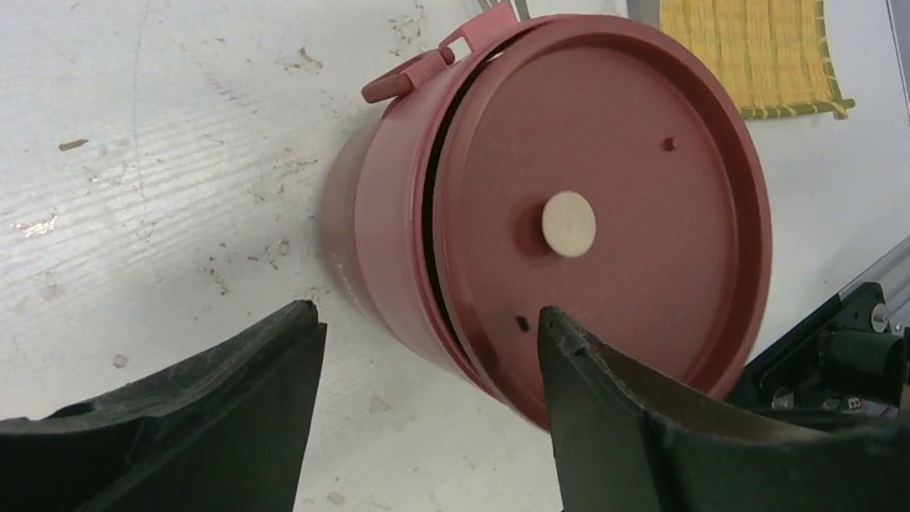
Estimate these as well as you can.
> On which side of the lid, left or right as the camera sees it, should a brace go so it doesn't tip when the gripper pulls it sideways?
Left
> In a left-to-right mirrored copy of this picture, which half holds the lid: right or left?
Left
